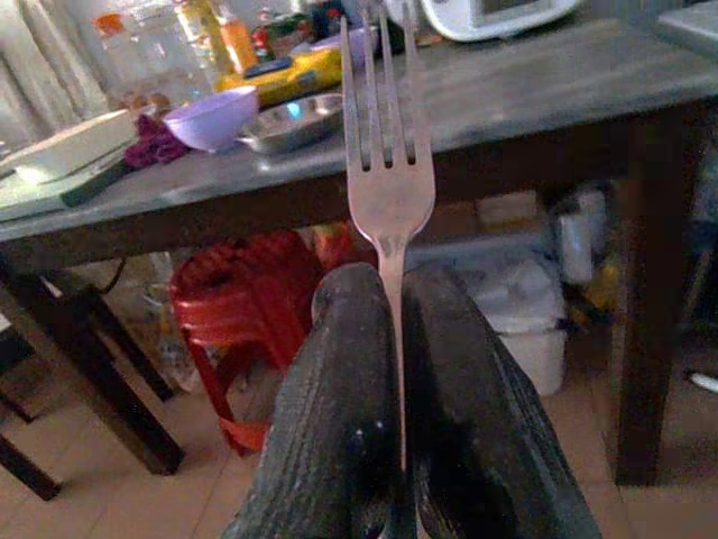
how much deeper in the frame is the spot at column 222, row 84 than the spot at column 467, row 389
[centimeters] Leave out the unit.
77.4
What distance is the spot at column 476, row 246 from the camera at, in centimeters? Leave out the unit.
105.3
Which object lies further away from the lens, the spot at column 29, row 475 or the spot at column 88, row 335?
spot at column 29, row 475
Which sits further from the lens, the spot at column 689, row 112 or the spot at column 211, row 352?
spot at column 211, row 352
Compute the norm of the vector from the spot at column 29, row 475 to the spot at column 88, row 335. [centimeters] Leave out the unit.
49.0
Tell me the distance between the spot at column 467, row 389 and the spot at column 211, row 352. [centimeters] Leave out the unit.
110.8
